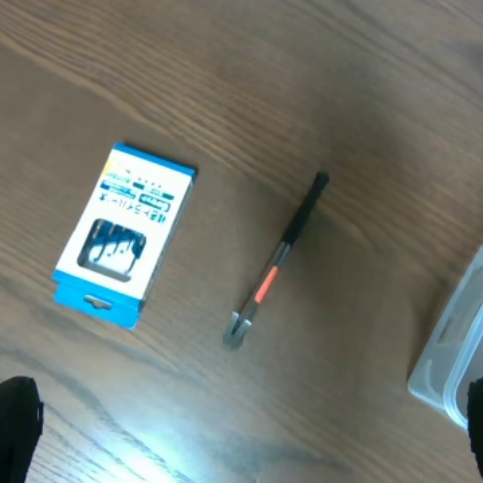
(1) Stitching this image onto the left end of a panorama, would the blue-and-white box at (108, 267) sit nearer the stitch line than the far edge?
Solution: no
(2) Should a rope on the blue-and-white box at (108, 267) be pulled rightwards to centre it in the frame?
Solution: yes
